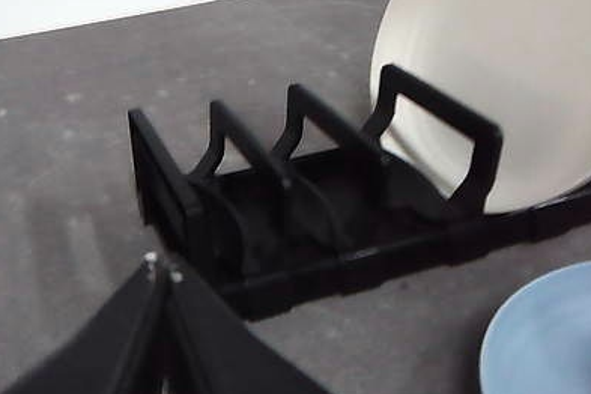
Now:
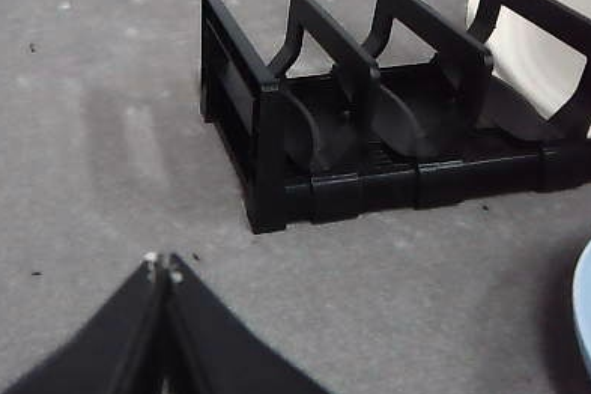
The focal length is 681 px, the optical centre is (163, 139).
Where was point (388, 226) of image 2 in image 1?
[319, 316]
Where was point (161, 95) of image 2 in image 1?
[101, 200]
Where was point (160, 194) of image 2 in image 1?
hidden
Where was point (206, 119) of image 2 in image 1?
[145, 222]
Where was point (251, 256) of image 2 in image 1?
hidden
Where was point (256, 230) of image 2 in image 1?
hidden
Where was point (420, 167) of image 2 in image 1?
[340, 257]
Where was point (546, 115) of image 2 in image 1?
[447, 193]
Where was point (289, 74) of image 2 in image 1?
[218, 171]
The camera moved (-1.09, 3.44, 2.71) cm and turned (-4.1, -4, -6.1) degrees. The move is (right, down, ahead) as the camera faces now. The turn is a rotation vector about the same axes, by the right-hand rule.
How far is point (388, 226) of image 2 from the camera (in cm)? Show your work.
In image 1: (319, 316)
Lens distortion: small
Without the rotation = (319, 316) rotated by (4.1, 4, 6.1) degrees = (349, 286)
Shift in y = 286 - 226 = 60 px
Pixels from centre = 286 - 139 = 147 px
Depth = (focal length · move down - pixels from centre · move ahead) / shift = (681 · 3.44 - 147 · 2.71) / 60 = (2342.64 - 398.37) / 60 = 1944.27 / 60 = 32.4 cm
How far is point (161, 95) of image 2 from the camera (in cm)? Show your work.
In image 1: (101, 200)
Lens distortion: small
Without the rotation = (101, 200) rotated by (4.1, 4, 6.1) degrees = (145, 147)
Shift in y = 147 - 95 = 52 px
Pixels from centre = 147 - 139 = 8 px
Depth = (focal length · move down - pixels from centre · move ahead) / shift = (681 · 3.44 - 8 · 2.71) / 52 = (2342.64 - 21.68) / 52 = 2320.96 / 52 = 44.6 cm
